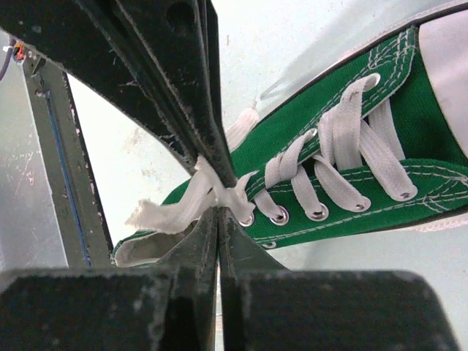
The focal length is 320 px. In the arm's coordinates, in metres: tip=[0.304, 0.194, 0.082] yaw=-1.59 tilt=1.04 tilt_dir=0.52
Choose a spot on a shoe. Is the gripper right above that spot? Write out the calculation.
Shoe: at (387, 151)
Where the gripper would land: (217, 213)
Error right in the picture ≈ 0.067 m
Error up in the picture ≈ 0.027 m
Picture right, in the arm's axes = (cos(yaw), sin(yaw)) = (cos(-1.59), sin(-1.59)) = (-0.019, -1.000)
Picture up, in the arm's axes = (-sin(yaw), cos(yaw)) = (1.000, -0.019)
Move = error right × picture right + error up × picture up = 0.067 × (-0.019, -1.000) + 0.027 × (1.000, -0.019) = (0.026, -0.068) m
Goal = tip + move = (0.304, 0.194) + (0.026, -0.068) = (0.330, 0.126) m
Length of the move = √(0.026² + (-0.068)²) = 0.073 m
Lined up (within 0.02 m)? 0.073 ≥ 0.02, so no
